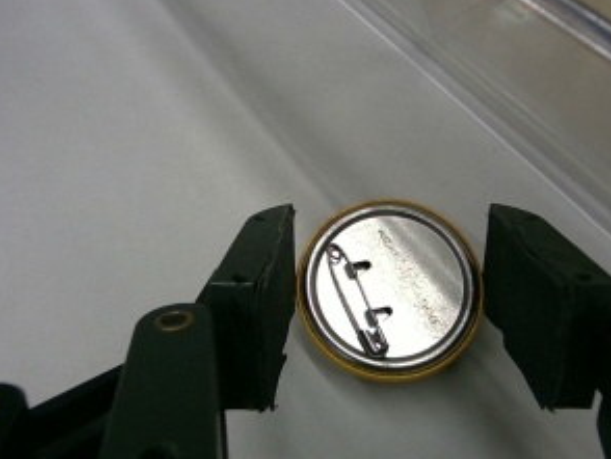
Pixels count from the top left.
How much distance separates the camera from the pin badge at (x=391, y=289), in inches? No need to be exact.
3 inches.
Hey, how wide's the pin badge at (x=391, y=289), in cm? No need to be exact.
4 centimetres.
